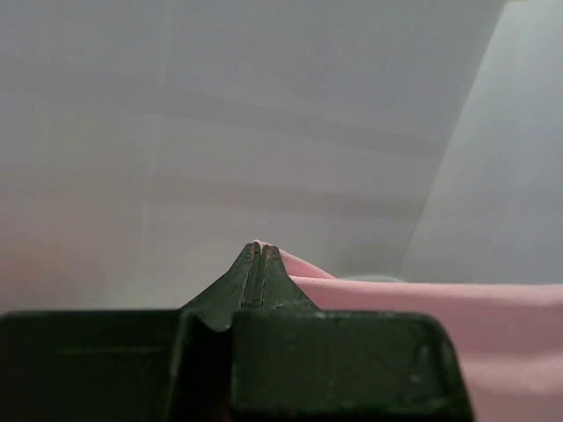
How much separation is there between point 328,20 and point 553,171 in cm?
60.9

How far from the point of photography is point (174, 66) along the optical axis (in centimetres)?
66.4

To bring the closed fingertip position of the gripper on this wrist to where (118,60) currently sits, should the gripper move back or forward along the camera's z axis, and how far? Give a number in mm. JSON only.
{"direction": "forward", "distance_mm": 477}

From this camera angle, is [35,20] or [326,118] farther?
[326,118]

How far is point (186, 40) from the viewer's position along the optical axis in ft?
2.14

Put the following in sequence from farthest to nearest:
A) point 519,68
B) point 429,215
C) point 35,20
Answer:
point 429,215 → point 519,68 → point 35,20

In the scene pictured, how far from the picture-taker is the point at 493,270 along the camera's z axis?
88.5cm

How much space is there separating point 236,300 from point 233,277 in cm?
1.7

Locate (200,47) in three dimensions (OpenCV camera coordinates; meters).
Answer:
(-0.145, -0.325, 0.665)

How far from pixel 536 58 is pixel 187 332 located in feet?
3.53

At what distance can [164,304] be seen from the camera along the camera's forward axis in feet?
2.89

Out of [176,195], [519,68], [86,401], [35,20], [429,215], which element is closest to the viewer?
[86,401]

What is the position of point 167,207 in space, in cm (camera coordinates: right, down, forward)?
(-24.2, -1.5, 77.9)

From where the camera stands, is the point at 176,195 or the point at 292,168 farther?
the point at 292,168

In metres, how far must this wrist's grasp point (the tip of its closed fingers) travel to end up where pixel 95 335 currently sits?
0.12

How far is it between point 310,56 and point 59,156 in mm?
554

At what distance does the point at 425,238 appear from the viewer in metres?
1.08

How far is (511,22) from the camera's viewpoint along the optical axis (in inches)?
34.33

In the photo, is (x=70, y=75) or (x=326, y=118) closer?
(x=70, y=75)

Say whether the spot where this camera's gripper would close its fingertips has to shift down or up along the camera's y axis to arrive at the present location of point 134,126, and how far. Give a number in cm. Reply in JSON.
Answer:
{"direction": "up", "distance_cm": 19.2}

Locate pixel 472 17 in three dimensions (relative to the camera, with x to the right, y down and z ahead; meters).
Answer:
(0.499, -0.497, 0.860)

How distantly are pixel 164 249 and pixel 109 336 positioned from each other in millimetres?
826

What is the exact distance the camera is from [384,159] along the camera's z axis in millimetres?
954

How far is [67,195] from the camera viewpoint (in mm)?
691

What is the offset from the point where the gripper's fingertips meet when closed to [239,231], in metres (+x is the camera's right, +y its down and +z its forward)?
(-0.083, 0.027, 0.727)

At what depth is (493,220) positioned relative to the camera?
894mm

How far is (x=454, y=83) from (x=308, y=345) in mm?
1079
